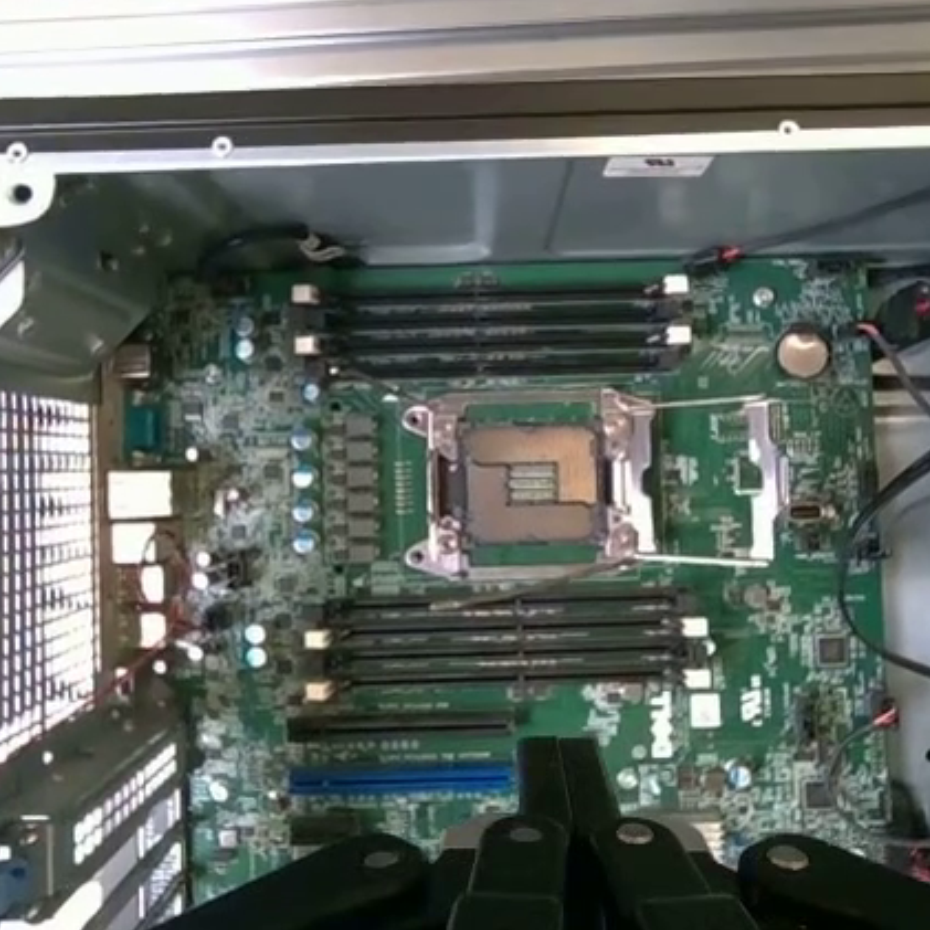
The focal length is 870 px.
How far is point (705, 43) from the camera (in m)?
0.382
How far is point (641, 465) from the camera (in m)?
0.347
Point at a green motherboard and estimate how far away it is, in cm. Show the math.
Position in the image: (500, 504)
Edges: (178, 590), (835, 543)
Span in the image = sqrt((835 - 178)^2 + (590 - 543)^2) = 659 px
Physical span: about 27.0 cm
Depth = focal length * physical span / span in the image = 870 * 27.0 / 659 = 35.6 cm
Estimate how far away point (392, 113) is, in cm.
20.8
